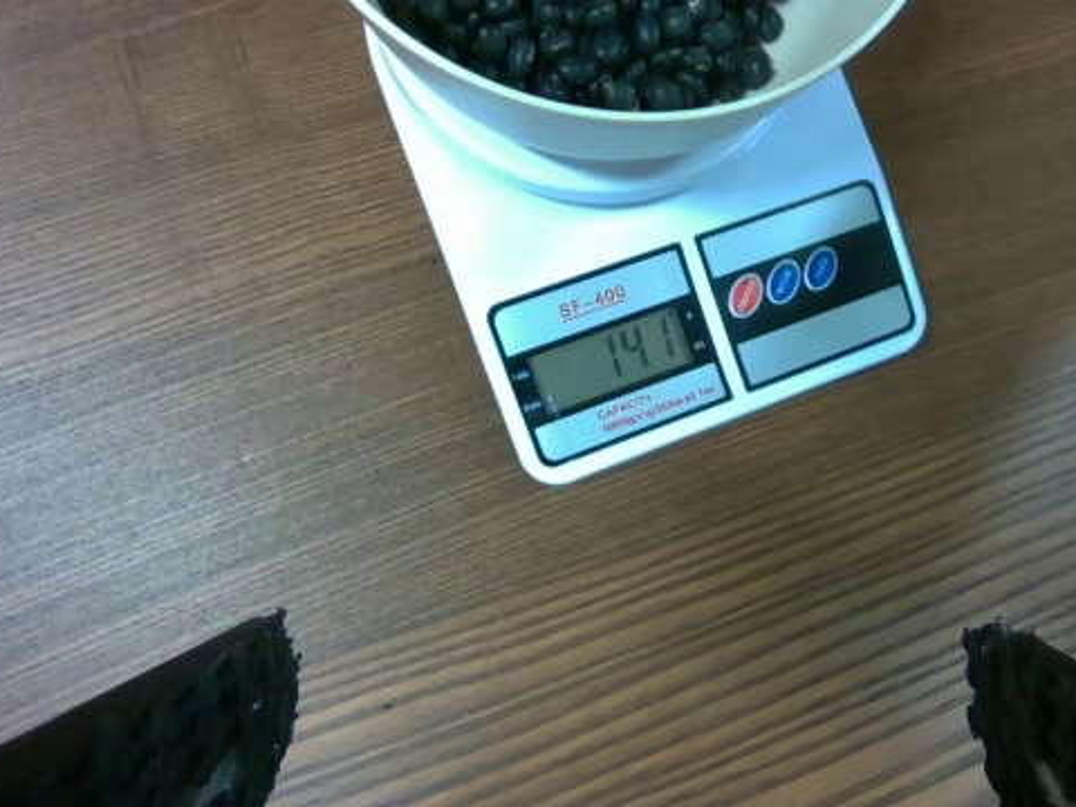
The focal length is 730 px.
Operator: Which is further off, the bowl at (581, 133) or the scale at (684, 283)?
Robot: The scale, it's more distant.
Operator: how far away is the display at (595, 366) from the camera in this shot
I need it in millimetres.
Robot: The display at (595, 366) sits about 239 mm away.
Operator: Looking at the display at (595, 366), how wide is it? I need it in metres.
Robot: Approximately 0.020 m.
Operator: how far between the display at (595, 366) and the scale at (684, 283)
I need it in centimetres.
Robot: I get 4.1 cm.
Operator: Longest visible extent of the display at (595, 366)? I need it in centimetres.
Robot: around 5.0 cm
